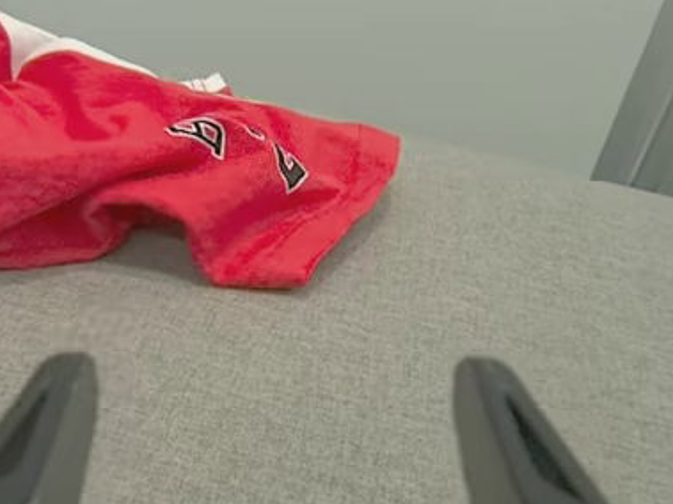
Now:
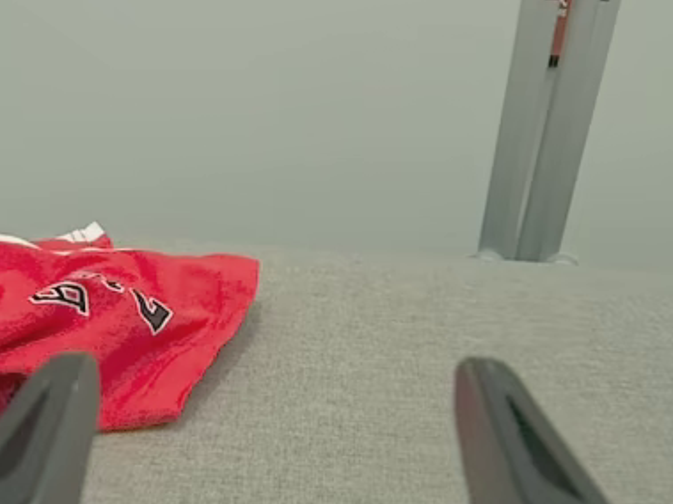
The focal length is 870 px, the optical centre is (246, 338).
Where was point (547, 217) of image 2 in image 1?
[672, 161]
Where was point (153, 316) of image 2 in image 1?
[289, 173]
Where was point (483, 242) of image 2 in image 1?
[598, 176]
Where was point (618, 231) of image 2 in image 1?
out of view
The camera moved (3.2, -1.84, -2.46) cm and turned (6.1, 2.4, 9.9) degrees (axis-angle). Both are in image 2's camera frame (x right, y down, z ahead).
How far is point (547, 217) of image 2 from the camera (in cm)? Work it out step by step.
Same point in image 1: (672, 161)
Lens distortion: small
Corrected for the turn = (672, 161) rotated by (-6.1, -2.4, -9.9) degrees = (593, 193)
Disparity in x = 593 - 547 = 46 px
Pixels from centre = 593 - 246 = 347 px
Depth = (focal length * move right - pixels from centre * move ahead) / disparity = (870 * 3.2 - 347 * (-2.46)) / 46 = (2784 - (-853.62)) / 46 = 3637.62 / 46 = 79.1 cm
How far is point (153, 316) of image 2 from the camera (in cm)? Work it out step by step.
Same point in image 1: (289, 173)
Lens distortion: small
Corrected for the turn = (289, 173) rotated by (-6.1, -2.4, -9.9) degrees = (232, 265)
Disparity in x = 232 - 153 = 79 px
Pixels from centre = 232 - 246 = -14 px
Depth = (focal length * move right - pixels from centre * move ahead) / disparity = (870 * 3.2 - (-14) * (-2.46)) / 79 = (2784 - 34.44) / 79 = 2749.56 / 79 = 34.8 cm
